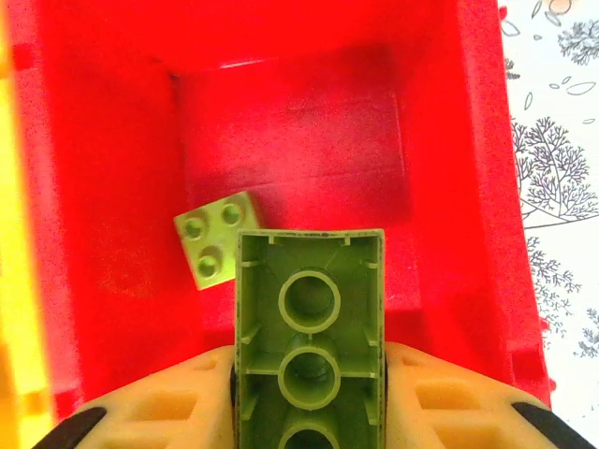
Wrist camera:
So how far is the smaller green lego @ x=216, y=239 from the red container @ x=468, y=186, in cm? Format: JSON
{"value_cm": 9.3}

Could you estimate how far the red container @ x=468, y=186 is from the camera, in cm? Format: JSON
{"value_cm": 9.2}

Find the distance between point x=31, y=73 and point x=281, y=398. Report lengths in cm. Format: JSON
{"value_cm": 10.1}

